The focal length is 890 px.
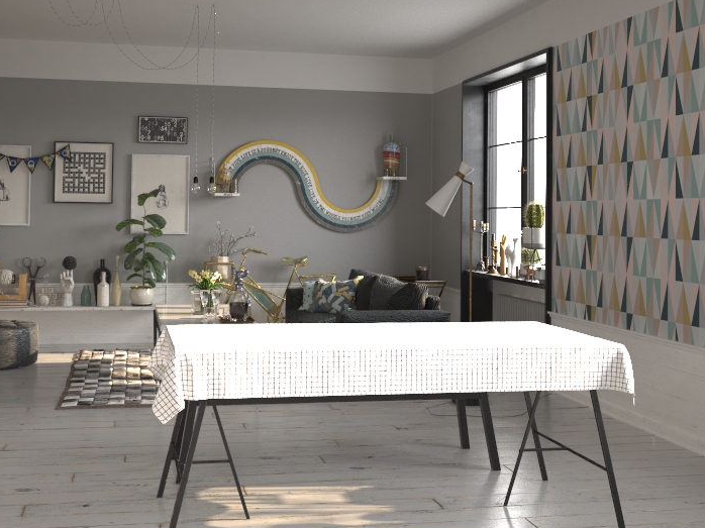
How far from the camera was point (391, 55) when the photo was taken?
929 cm

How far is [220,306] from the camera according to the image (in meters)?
7.69

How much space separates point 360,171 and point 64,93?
10.3 feet

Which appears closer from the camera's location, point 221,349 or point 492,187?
point 221,349

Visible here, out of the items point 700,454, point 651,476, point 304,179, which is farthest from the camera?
point 304,179

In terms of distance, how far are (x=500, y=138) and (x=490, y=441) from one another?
457 centimetres

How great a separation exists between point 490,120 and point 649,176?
311 centimetres

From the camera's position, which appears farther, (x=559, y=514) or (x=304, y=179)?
(x=304, y=179)

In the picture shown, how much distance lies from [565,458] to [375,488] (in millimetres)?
1219

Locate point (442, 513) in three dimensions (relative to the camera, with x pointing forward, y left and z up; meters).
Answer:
(4.09, -0.39, -1.09)

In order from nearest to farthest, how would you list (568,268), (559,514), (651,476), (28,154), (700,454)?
1. (559,514)
2. (651,476)
3. (700,454)
4. (568,268)
5. (28,154)

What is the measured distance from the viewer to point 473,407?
20.7ft

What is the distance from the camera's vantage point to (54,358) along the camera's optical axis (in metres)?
7.88

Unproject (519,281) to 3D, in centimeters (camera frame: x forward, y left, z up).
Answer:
(753, -137, -13)

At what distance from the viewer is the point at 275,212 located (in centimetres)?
922

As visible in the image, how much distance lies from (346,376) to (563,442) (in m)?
2.30

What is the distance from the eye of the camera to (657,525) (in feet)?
13.2

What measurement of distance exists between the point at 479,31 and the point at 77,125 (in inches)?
158

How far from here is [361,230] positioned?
30.9ft

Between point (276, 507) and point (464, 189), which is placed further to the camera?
point (464, 189)

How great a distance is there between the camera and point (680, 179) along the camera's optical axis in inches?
211

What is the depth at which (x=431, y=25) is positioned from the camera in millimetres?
7838

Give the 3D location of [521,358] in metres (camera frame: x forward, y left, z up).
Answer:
(3.74, -0.69, -0.38)
